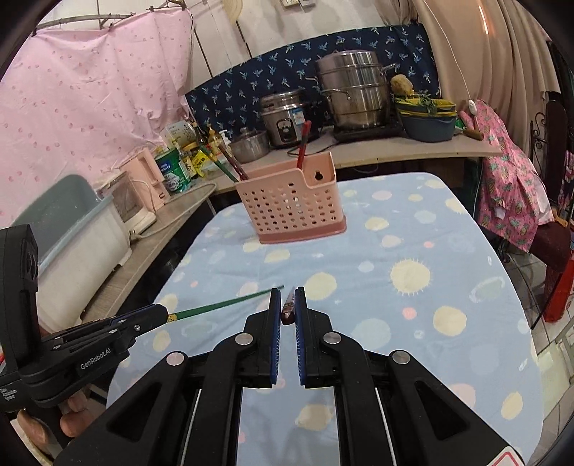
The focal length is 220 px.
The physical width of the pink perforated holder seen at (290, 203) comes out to 179 millimetres.
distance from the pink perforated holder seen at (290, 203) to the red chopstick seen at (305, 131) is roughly 133 millimetres
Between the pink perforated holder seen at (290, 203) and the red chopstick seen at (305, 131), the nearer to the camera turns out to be the red chopstick.
